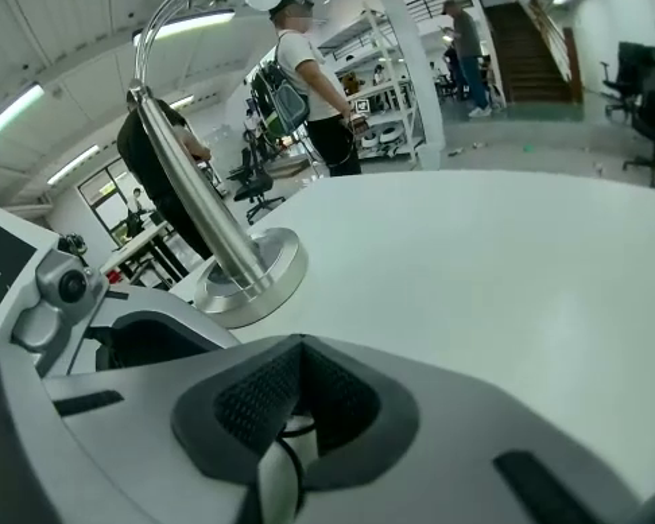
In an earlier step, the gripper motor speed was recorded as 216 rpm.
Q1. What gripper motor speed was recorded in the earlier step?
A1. The recorded gripper motor speed was 216 rpm.

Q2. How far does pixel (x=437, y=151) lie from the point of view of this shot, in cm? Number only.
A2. 182.6

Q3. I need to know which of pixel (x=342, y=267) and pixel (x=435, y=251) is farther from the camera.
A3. pixel (x=342, y=267)

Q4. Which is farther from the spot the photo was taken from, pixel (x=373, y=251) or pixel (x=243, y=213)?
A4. pixel (x=243, y=213)

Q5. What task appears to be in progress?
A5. Unclear; possibly tabletop manipulation.

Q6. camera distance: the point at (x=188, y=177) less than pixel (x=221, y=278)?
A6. Yep

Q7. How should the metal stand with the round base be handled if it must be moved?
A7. It should be gripped firmly by its pole and kept upright so that it does not tip over.

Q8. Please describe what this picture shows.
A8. The picture shows a tilted, wide-angle view from a grey and black robotic device beside a white tabletop bearing a metal stand with a round base, with several people and office chairs in the workspace behind it.

